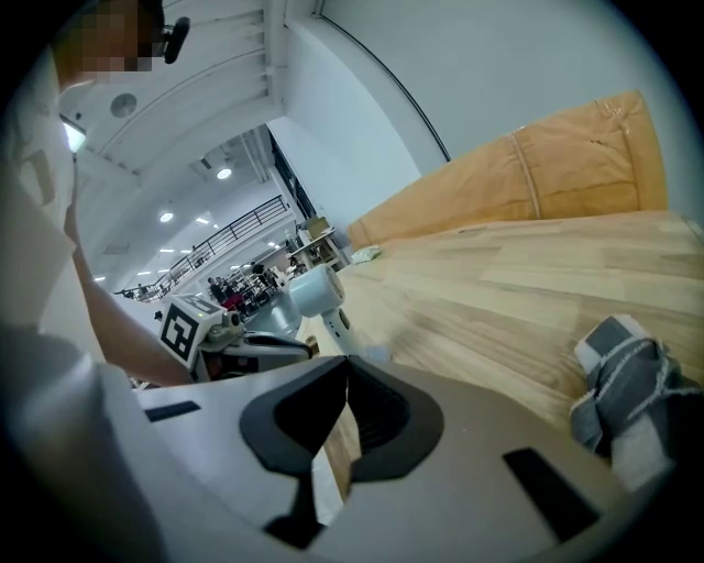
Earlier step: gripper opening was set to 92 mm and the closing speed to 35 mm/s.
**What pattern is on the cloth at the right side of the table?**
Grey and white checks

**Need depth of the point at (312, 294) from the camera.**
approximately 0.20 meters

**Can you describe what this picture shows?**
A gripper's dark jaws are seen up close beside a wooden table with a checked cloth on it, with a person at the left and a large bright hall behind.

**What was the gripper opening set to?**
92 mm

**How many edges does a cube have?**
12 edges

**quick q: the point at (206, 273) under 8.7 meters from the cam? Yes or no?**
yes

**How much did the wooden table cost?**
Can't tell from the photo

